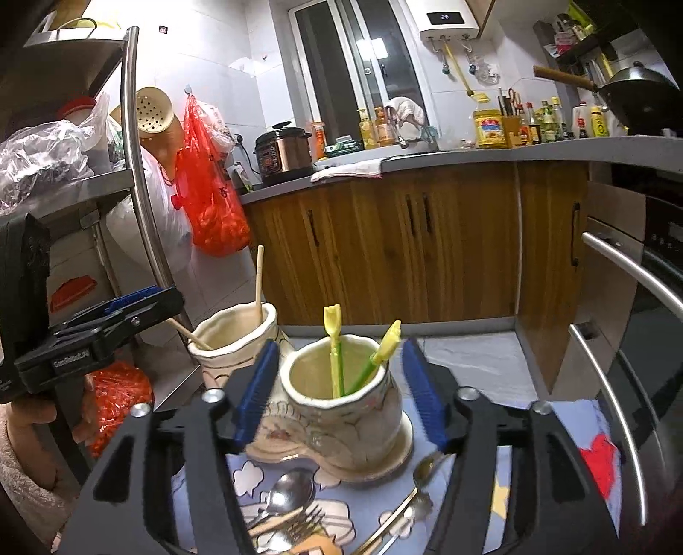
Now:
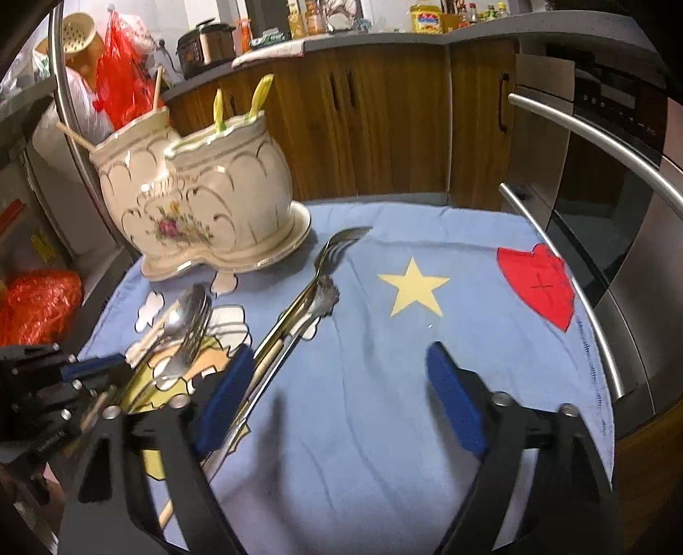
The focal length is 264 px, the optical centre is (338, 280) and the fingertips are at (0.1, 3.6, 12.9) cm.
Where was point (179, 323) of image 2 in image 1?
[286, 507]
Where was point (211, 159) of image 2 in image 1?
[340, 417]
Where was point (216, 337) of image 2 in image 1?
[322, 525]
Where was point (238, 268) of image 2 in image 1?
[347, 479]
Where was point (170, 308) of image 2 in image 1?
[273, 488]
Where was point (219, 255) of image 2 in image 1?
[328, 461]
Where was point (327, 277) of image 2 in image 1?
[424, 491]
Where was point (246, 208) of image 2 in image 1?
[366, 448]
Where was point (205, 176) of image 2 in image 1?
[332, 427]
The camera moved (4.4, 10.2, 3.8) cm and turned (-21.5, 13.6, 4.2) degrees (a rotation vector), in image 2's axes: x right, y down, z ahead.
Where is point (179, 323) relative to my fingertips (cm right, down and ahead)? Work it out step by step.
Same point in image 1: (286, 507)
Lens distortion: too large to triangulate
Estimated depth ~ 17.6 cm
Right of the camera ~ -12.3 cm
Down from the camera ~ 3.3 cm
Offset = (right, down, depth) - fingertips = (-12.3, 3.3, 17.6) - (0.1, 3.6, 12.9) = (-12.4, -0.3, 4.7) cm
Between the fingers? no
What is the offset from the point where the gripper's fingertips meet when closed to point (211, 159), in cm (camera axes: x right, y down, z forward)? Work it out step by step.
Same point in image 1: (340, 417)
Lens distortion: too large to triangulate
Estimated depth ~ 13.6 cm
Right of the camera ~ -7.8 cm
Down from the camera ~ -7.4 cm
Offset = (right, down, depth) - fingertips = (-7.8, -7.4, 13.6) - (0.1, 3.6, 12.9) = (-7.9, -11.0, 0.7) cm
Between the fingers? no
